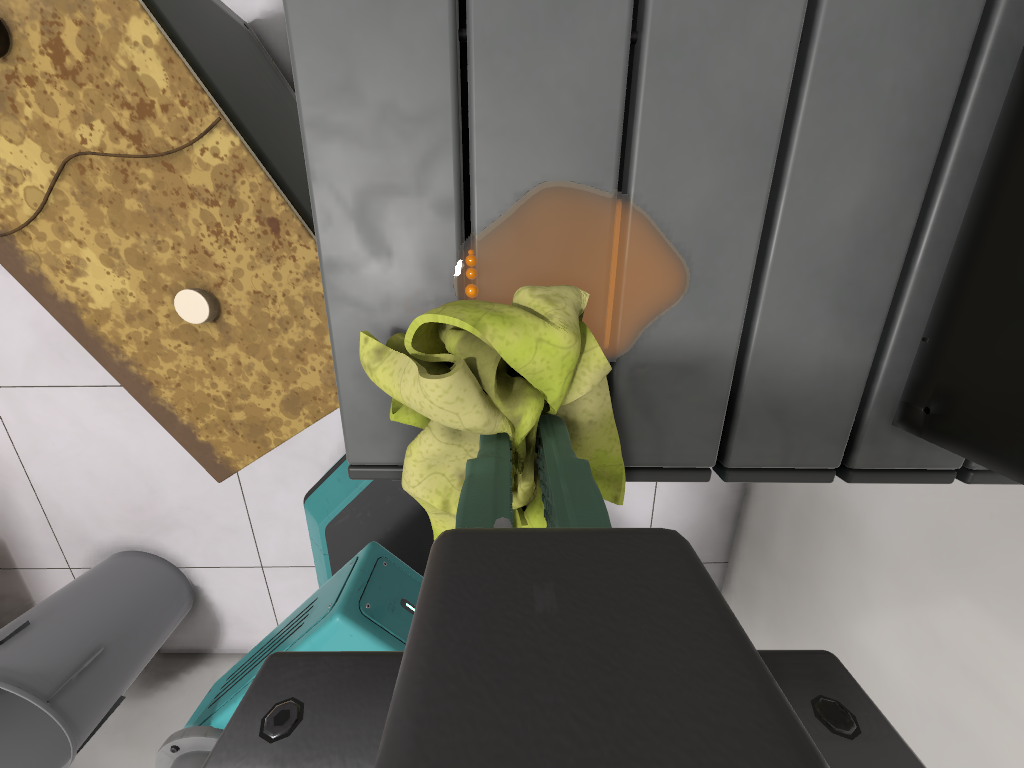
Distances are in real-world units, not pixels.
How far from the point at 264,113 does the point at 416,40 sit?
393mm

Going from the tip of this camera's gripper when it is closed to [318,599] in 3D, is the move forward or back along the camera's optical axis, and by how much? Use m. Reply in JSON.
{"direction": "forward", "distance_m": 0.166}

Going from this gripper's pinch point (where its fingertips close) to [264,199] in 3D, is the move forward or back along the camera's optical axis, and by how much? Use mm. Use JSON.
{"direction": "forward", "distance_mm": 181}

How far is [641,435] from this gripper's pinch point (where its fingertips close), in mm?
58

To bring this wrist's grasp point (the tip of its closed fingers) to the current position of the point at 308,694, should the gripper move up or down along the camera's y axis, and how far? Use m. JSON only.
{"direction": "down", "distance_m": 0.019}

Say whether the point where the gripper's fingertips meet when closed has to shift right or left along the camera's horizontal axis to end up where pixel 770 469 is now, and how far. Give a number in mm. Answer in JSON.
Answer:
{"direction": "right", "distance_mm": 121}

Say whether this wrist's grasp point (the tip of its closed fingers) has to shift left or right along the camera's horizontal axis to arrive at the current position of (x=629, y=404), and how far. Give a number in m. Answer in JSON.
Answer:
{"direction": "right", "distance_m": 0.049}

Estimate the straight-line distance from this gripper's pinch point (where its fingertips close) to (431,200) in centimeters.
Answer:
9.9

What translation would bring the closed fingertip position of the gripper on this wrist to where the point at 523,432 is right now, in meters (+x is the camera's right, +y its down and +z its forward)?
(-0.001, -0.004, -0.030)

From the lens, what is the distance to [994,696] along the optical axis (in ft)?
1.218

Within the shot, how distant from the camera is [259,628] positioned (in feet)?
2.874

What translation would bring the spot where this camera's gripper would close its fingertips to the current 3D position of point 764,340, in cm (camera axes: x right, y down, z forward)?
(10.4, -3.9, 0.2)

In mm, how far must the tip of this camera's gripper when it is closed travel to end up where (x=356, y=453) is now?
82

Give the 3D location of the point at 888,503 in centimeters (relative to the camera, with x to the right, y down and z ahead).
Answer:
(45.5, 14.4, 47.6)

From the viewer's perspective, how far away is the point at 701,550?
0.811m

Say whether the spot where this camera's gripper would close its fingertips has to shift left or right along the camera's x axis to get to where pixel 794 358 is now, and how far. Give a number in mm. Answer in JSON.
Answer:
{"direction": "right", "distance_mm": 119}

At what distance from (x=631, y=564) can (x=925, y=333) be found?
21.0 centimetres

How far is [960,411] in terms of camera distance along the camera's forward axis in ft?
0.507

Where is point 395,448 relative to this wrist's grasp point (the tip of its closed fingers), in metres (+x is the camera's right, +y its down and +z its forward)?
(-0.060, 0.010, 0.018)

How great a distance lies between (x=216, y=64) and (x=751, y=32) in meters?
0.464
